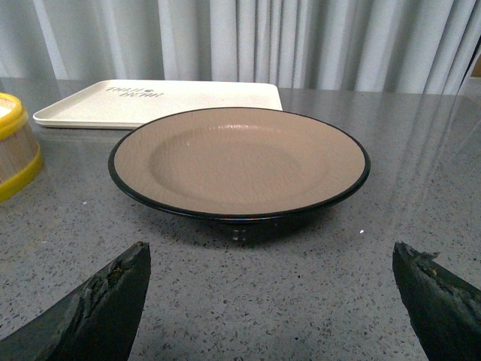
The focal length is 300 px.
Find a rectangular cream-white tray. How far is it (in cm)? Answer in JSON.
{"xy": [119, 104], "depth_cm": 54.0}
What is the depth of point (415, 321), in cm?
8.7
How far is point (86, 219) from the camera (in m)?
0.254
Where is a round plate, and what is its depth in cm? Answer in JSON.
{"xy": [224, 165], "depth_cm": 30.1}
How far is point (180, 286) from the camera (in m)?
0.195
